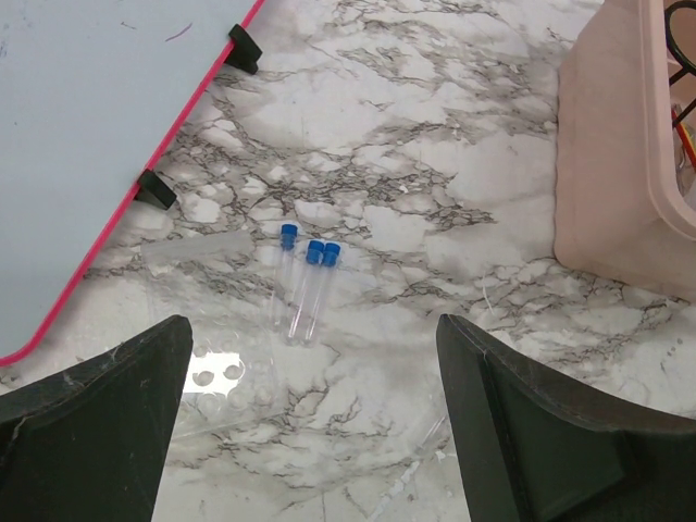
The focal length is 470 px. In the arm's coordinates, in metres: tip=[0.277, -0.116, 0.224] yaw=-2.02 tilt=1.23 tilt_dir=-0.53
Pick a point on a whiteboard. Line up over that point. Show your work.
Whiteboard: at (35, 91)
Spot straight below the gripper: (261, 390)
Offset right in the image ~ -0.152 m
Offset up in the image ~ 0.163 m
Image right, in the arm's axes = (cos(yaw), sin(yaw)) = (cos(-2.02), sin(-2.02)) = (-0.434, -0.901)
Image up, in the arm's axes = (-sin(yaw), cos(yaw)) = (0.901, -0.434)
Move = offset right * image right + offset up * image up = -0.152 * (-0.434, -0.901) + 0.163 * (0.901, -0.434) = (0.213, 0.066) m
New position = tip + move = (0.277, -0.116) + (0.213, 0.066) = (0.490, -0.050) m
Distance to move = sqrt(0.213**2 + 0.066**2) = 0.223 m
Lined up before moving (within 0.02 m)? 0.223 >= 0.02, so no
